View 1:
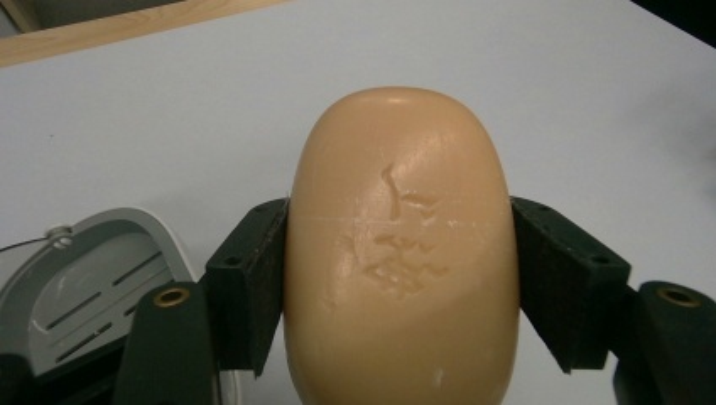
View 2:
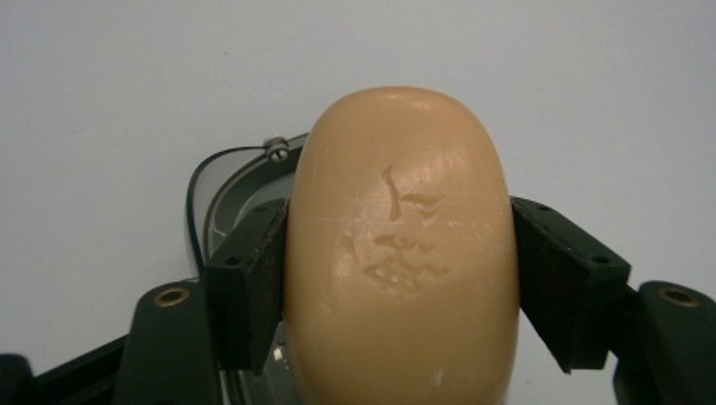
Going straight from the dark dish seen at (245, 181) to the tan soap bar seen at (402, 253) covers 3.8 inches.
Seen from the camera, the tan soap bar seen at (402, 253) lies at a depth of 2.9 inches.
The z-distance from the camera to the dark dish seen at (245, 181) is 5.9 inches.
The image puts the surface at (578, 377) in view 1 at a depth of 7.6 inches.
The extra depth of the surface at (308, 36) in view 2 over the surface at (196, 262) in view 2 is 3.6 inches.
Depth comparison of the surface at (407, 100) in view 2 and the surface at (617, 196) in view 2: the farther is the surface at (617, 196) in view 2.
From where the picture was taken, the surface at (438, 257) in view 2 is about 2.9 inches away.
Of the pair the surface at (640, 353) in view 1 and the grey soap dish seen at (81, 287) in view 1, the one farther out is the grey soap dish seen at (81, 287) in view 1.
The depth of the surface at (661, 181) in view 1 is 11.0 inches.
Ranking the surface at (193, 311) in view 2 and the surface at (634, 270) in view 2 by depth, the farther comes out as the surface at (634, 270) in view 2.
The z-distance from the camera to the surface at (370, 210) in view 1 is 3.0 inches.
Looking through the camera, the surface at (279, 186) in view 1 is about 9.7 inches away.
